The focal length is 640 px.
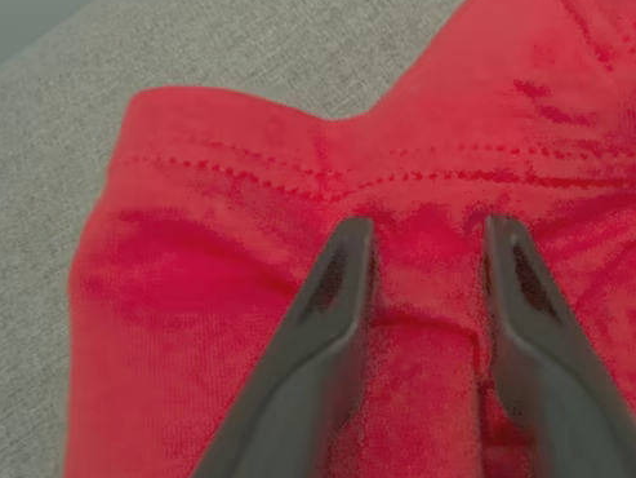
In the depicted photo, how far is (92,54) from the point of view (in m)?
0.261

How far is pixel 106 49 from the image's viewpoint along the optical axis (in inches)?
10.18

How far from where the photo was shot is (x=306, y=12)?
0.721 ft

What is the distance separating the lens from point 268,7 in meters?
0.229

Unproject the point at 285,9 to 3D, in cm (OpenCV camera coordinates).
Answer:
(-1.2, -8.2, 22.5)

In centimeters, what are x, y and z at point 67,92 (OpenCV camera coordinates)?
(-9.6, -5.7, 25.4)

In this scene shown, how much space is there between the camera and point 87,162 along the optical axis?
23.0 centimetres

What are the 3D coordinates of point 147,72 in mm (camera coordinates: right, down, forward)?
(-62, -61, 237)

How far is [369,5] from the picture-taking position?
209 mm

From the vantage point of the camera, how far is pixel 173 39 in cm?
24.2

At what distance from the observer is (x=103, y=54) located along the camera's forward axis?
25.7cm

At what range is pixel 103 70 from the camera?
0.251 meters
